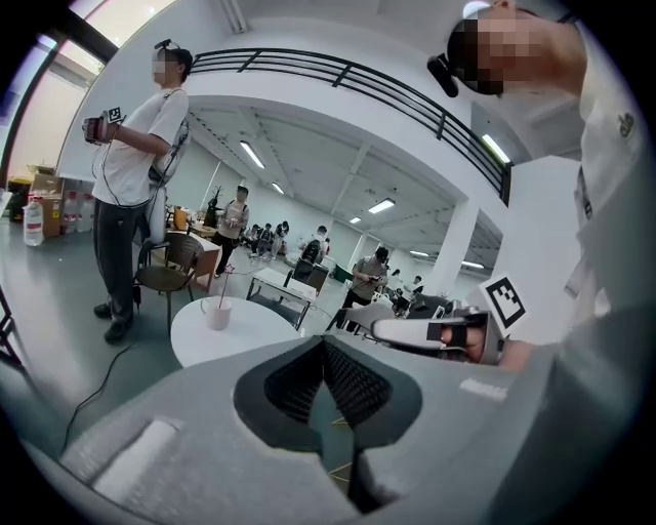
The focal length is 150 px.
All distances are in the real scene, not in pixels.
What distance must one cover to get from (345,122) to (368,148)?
0.56 meters

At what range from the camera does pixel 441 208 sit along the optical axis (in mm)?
2525

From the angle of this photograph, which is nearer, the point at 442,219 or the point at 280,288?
the point at 280,288

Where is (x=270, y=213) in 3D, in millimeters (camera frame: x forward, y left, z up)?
(5332, 1923, 1677)

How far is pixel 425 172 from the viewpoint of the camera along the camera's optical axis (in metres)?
1.54

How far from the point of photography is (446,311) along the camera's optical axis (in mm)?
183

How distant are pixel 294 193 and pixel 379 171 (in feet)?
11.50

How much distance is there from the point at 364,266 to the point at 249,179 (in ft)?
17.45

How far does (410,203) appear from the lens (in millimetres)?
3003

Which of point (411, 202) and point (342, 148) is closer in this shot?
point (342, 148)

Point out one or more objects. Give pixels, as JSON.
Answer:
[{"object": "black railing", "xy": [359, 87]}]

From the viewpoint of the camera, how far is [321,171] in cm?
350.4

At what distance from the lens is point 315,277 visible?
3.97m

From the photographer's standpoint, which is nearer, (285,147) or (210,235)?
(285,147)

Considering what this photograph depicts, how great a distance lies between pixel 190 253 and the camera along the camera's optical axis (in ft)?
3.60

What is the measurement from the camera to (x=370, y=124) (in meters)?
1.34

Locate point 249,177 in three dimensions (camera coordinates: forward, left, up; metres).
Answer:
(5.078, 2.745, 3.072)

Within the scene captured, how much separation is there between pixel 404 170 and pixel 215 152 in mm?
5253
